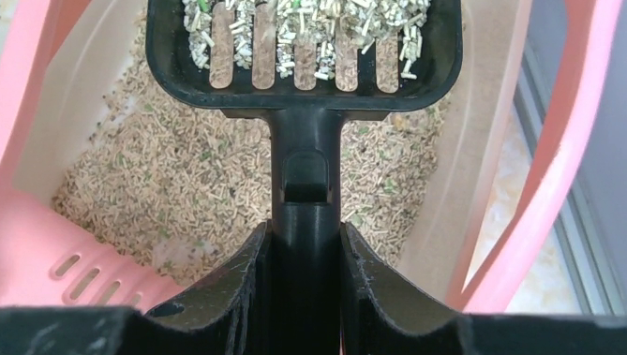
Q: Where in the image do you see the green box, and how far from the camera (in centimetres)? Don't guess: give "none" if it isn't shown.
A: none
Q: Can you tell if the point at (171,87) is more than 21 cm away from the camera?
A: No.
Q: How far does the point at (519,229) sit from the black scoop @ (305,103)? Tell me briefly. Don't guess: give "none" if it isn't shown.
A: Somewhere around 11.0 cm.
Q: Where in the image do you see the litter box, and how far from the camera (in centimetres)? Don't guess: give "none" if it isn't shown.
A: (582,91), 17.0 cm
